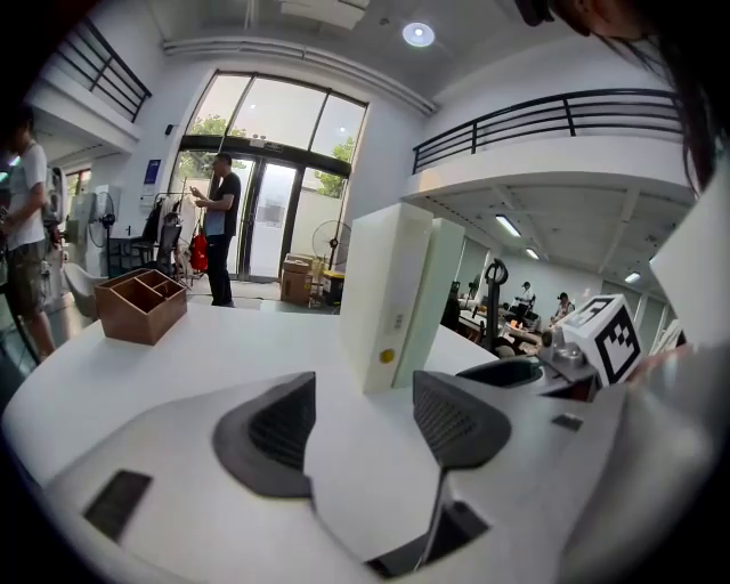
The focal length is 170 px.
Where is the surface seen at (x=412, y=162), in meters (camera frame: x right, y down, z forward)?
(1.064, -2.872, 3.307)

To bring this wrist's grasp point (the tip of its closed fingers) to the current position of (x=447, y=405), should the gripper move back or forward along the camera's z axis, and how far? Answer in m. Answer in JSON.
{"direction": "back", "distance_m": 0.048}

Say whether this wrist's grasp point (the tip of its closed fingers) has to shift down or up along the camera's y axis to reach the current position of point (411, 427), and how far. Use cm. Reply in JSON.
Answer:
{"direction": "down", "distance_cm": 16.6}

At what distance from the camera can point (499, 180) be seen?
1682 millimetres

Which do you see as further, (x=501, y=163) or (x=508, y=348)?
(x=501, y=163)

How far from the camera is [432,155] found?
9.299 feet

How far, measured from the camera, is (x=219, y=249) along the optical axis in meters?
1.453

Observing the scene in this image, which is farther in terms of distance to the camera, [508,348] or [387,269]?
[508,348]

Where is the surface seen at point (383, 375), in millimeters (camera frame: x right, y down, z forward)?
(33, 155, 284)

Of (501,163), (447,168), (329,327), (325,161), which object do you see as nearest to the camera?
(329,327)

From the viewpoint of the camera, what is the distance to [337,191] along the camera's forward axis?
3.232 metres

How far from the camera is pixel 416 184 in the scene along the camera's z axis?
117.11 inches

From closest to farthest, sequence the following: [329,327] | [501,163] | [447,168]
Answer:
[329,327] → [501,163] → [447,168]

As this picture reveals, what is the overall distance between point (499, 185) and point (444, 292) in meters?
2.889

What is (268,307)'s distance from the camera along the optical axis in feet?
7.304

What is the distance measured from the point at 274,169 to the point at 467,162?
3.289 metres

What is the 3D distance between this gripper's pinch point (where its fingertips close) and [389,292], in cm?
14.2

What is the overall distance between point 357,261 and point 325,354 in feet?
0.742

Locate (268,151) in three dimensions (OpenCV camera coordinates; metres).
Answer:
(-1.760, -2.515, 2.376)

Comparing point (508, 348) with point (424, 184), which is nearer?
point (508, 348)

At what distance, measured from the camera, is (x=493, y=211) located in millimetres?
3075

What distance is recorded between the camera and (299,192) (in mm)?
2906

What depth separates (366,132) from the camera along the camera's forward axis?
281.2 cm

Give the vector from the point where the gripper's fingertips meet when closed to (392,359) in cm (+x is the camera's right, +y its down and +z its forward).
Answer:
(3.9, 6.8, 16.8)

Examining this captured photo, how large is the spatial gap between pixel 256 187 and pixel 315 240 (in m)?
1.503

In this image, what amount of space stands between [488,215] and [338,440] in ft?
15.484

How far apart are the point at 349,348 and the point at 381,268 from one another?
0.214 metres
